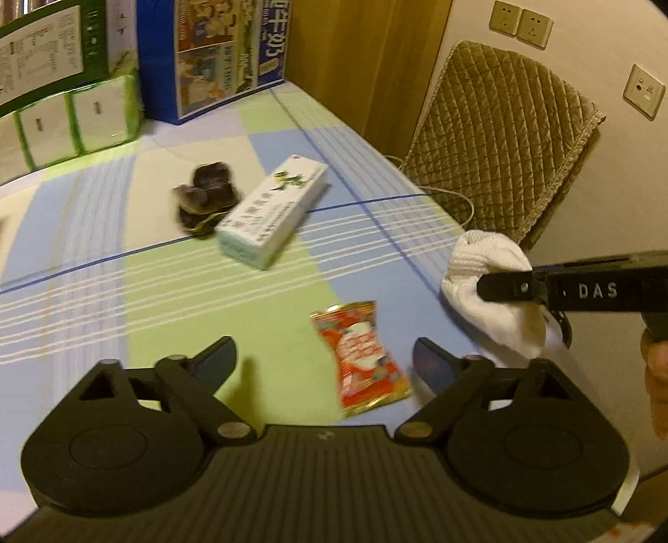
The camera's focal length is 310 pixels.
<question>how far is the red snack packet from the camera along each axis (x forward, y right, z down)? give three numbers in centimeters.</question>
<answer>(17.9, 2.3, 5.6)</answer>
